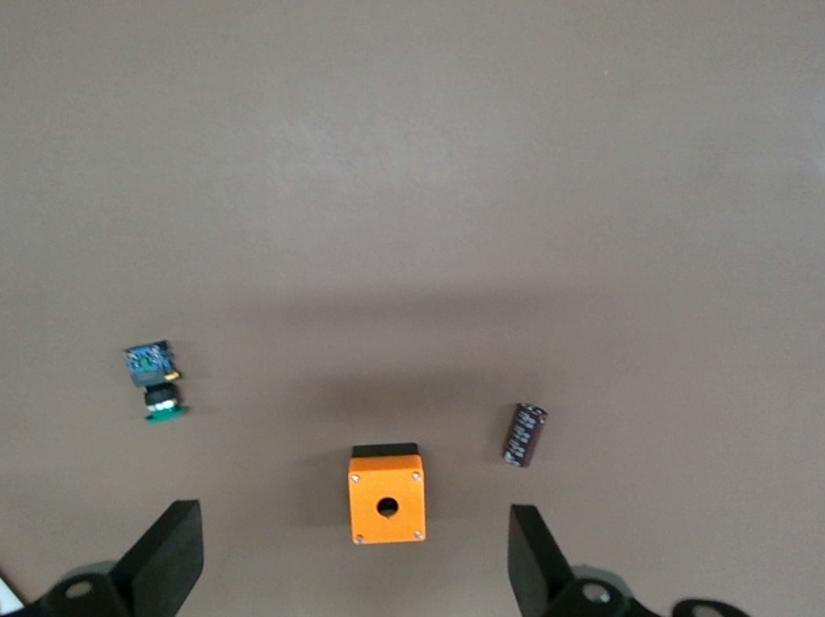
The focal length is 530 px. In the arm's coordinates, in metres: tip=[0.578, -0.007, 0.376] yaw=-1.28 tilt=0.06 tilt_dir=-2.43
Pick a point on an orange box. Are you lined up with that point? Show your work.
Orange box: pixel (385, 498)
Going straight down, the gripper lands at: (372, 323)
Offset right in the picture ≈ 0.011 m
Offset up in the picture ≈ -0.169 m
Picture right, in the arm's axes = (cos(yaw), sin(yaw)) = (cos(-1.28), sin(-1.28)) = (0.287, -0.958)
Picture up, in the arm's axes = (-sin(yaw), cos(yaw)) = (0.958, 0.287)
Move = offset right · picture right + offset up · picture up = 0.011 · (0.287, -0.958) + (-0.169) · (0.958, 0.287) = (-0.159, -0.059) m
Goal = tip + move = (0.578, -0.007) + (-0.159, -0.059) = (0.419, -0.066) m
Distance to move = √((-0.159)² + (-0.059)²) = 0.170 m
Lined up (within 0.02 m)? 0.170 ≥ 0.02, so no
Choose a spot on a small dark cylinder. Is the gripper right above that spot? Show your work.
Small dark cylinder: pixel (526, 435)
Going straight down, the gripper lands at: (372, 323)
Offset right in the picture ≈ 0.157 m
Offset up in the picture ≈ -0.115 m
Picture right, in the arm's axes = (cos(yaw), sin(yaw)) = (cos(-1.28), sin(-1.28)) = (0.287, -0.958)
Picture up, in the arm's axes = (-sin(yaw), cos(yaw)) = (0.958, 0.287)
Move = offset right · picture right + offset up · picture up = 0.157 · (0.287, -0.958) + (-0.115) · (0.958, 0.287) = (-0.065, -0.183) m
Goal = tip + move = (0.578, -0.007) + (-0.065, -0.183) = (0.513, -0.190) m
Distance to move = √((-0.065)² + (-0.183)²) = 0.194 m
Lined up (within 0.02 m)? 0.194 ≥ 0.02, so no
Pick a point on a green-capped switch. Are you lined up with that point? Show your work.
Green-capped switch: pixel (155, 380)
Going straight down, the gripper lands at: (372, 323)
Offset right in the picture ≈ -0.213 m
Offset up in the picture ≈ -0.050 m
Picture right, in the arm's axes = (cos(yaw), sin(yaw)) = (cos(-1.28), sin(-1.28)) = (0.287, -0.958)
Picture up, in the arm's axes = (-sin(yaw), cos(yaw)) = (0.958, 0.287)
Move = offset right · picture right + offset up · picture up = -0.213 · (0.287, -0.958) + (-0.050) · (0.958, 0.287) = (-0.109, 0.190) m
Goal = tip + move = (0.578, -0.007) + (-0.109, 0.190) = (0.469, 0.183) m
Distance to move = √((-0.109)² + 0.190²) = 0.219 m
Lined up (within 0.02 m)? 0.219 ≥ 0.02, so no
